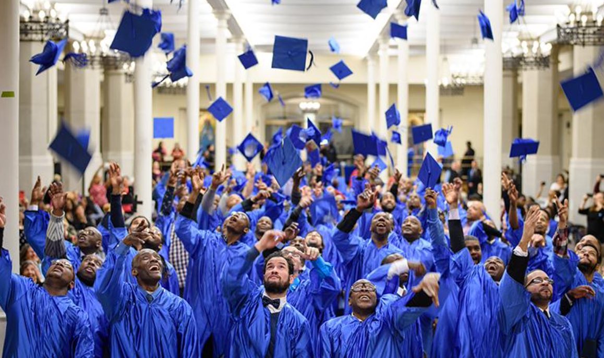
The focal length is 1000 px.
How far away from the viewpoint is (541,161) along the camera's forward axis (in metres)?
29.5

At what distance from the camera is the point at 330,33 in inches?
1264

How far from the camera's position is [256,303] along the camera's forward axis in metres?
7.09

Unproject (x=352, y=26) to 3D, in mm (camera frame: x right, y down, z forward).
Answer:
(1551, -4637, 30391)

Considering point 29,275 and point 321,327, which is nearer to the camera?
point 321,327

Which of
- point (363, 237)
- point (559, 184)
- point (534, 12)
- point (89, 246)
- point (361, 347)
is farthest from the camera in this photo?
point (534, 12)

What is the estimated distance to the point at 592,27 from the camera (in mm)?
19016

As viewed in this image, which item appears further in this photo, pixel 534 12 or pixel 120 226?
pixel 534 12

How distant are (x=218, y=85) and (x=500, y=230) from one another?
10880mm

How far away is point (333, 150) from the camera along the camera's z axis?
39.2 m

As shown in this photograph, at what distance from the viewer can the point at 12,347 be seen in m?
7.00

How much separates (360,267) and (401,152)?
14560 mm

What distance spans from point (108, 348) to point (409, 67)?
33.8m

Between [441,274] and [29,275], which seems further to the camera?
[29,275]

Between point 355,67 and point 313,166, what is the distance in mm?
22979

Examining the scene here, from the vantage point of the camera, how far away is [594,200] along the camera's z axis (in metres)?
17.9

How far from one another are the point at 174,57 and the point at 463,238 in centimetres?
640

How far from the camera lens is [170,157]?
3678 cm

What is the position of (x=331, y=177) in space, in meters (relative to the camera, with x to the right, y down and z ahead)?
(0.56, -0.03, 18.94)

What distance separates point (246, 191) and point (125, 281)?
807 cm

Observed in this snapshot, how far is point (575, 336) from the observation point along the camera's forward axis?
8148mm

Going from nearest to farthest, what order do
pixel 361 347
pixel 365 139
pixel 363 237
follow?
pixel 361 347 < pixel 363 237 < pixel 365 139

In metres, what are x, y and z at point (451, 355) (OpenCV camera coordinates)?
(1.25, 1.46, 8.27)
